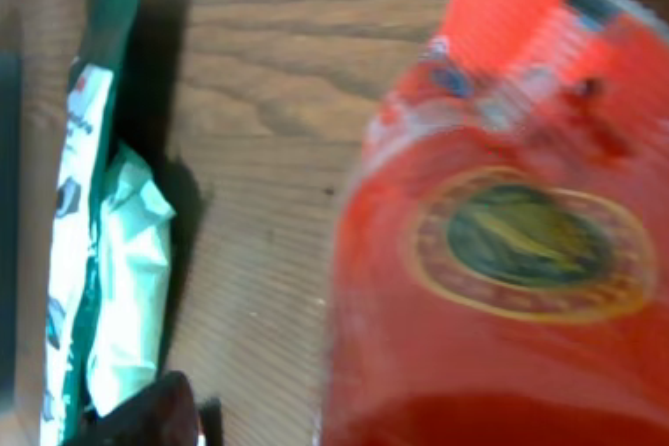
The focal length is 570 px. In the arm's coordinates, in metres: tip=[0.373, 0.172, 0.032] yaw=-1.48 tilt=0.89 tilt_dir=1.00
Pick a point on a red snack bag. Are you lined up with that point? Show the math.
Red snack bag: pixel (622, 230)
Spot straight below the gripper: (548, 374)
Error right in the image ≈ 0.024 m
Error up in the image ≈ 0.031 m
Image right, in the arm's axes = (cos(yaw), sin(yaw)) = (cos(-1.48), sin(-1.48)) = (0.091, -0.996)
Image up, in the arm's axes = (-sin(yaw), cos(yaw)) = (0.996, 0.091)
Move = error right · image right + error up · image up = 0.024 · (0.091, -0.996) + 0.031 · (0.996, 0.091) = (0.033, -0.021) m
Target = tip + move = (0.373, 0.172) + (0.033, -0.021) = (0.406, 0.151) m
Length of the move = √(0.033² + (-0.021)²) = 0.039 m
Lined up (within 0.02 m)? 0.039 ≥ 0.02, so no
